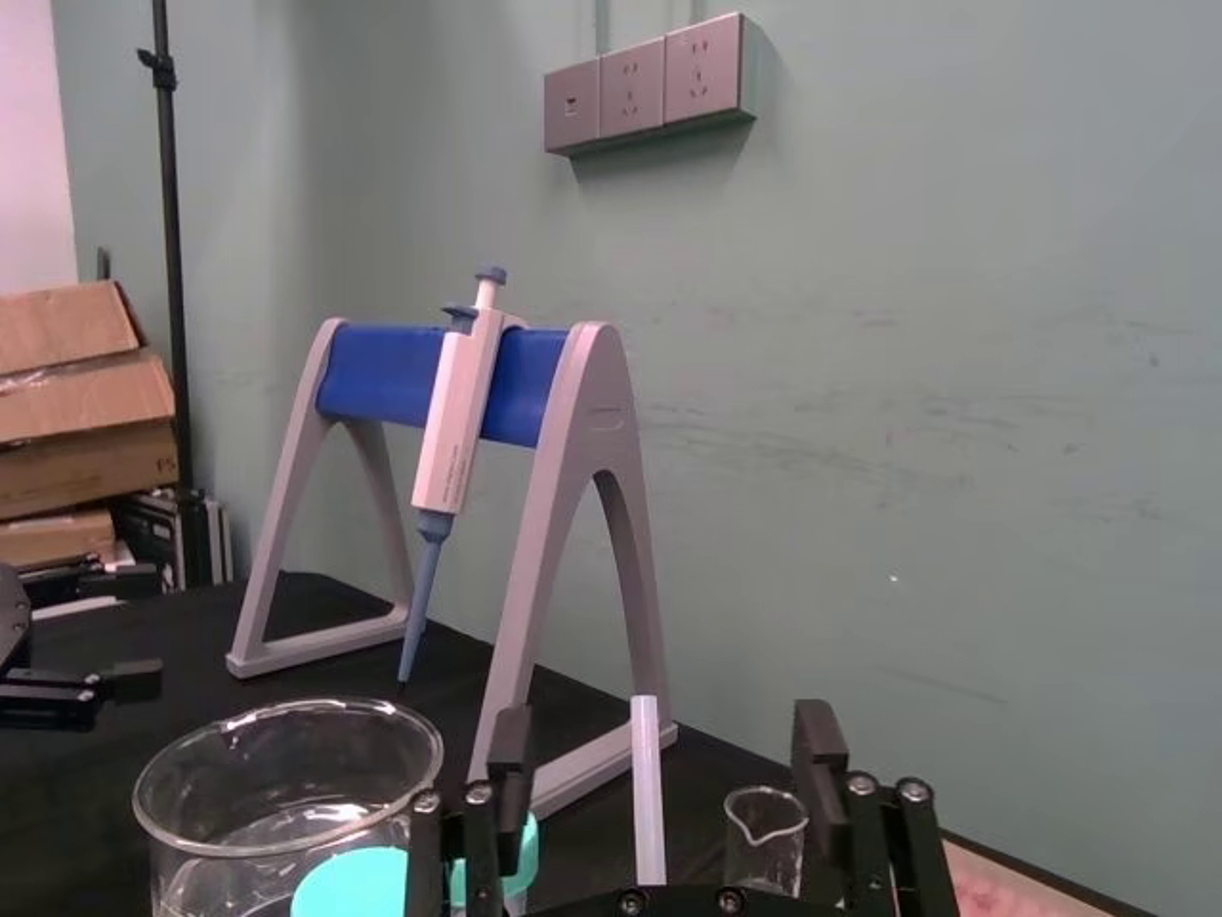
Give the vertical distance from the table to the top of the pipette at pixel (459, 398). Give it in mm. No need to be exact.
273
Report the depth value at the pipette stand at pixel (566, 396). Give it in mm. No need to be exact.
395
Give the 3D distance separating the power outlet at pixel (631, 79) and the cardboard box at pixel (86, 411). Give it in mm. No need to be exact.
1388
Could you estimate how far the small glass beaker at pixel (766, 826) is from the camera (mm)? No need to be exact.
361
